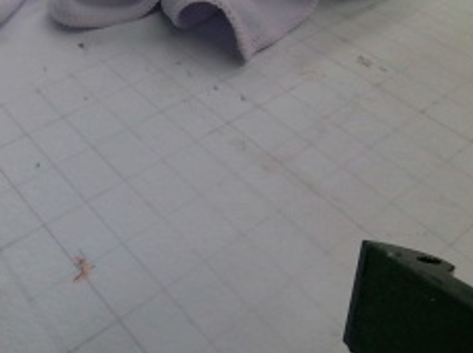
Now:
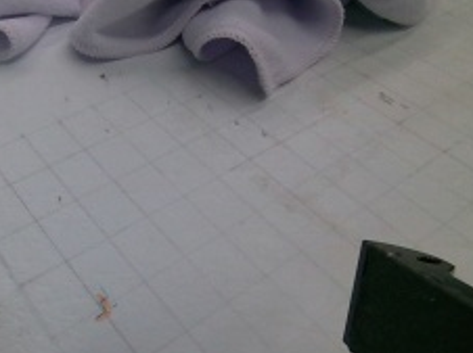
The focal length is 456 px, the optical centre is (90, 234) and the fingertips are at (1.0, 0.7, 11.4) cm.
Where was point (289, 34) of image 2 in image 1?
out of view
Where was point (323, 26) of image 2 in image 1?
out of view
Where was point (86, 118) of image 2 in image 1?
[65, 86]
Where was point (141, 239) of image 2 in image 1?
[119, 202]
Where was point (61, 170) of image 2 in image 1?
[40, 137]
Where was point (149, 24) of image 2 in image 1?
out of view
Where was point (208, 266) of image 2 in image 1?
[185, 226]
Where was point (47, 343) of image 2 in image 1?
[25, 305]
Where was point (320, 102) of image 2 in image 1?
[299, 66]
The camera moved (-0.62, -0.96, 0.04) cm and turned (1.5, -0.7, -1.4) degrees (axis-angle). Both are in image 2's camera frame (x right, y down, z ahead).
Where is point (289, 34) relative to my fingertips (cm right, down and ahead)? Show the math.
In image 1: out of view, so can't triangulate
Depth ≈ 24.3 cm
Right of the camera ≈ 10.7 cm
Down from the camera ≈ -10.8 cm
Offset = (right, down, depth) - fingertips = (10.7, -10.8, 24.3) - (1.0, 0.7, 11.4) = (9.7, -11.5, 12.9) cm
Would closing now pinch that exact spot? no
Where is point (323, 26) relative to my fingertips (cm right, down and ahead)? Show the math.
In image 1: out of view, so can't triangulate
Depth ≈ 24.5 cm
Right of the camera ≈ 12.7 cm
Down from the camera ≈ -11.3 cm
Offset = (right, down, depth) - fingertips = (12.7, -11.3, 24.5) - (1.0, 0.7, 11.4) = (11.7, -12.0, 13.1) cm
Would closing now pinch that exact spot? no
